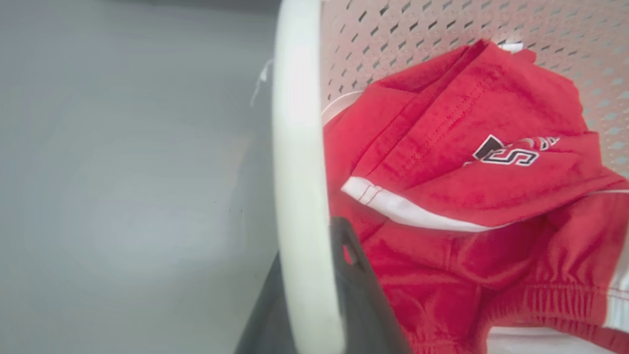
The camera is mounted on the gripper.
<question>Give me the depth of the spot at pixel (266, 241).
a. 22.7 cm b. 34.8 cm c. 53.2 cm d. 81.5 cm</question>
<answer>a.</answer>
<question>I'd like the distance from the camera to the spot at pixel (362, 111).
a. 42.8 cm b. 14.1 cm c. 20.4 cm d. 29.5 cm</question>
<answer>c.</answer>
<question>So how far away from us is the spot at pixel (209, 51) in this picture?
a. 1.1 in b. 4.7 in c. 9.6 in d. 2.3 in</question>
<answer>c.</answer>
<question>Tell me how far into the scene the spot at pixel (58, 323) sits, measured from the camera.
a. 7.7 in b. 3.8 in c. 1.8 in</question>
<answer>a.</answer>
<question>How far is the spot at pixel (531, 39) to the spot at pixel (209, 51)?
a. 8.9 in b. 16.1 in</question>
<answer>a.</answer>
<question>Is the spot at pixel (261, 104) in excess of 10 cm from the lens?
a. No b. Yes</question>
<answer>b.</answer>
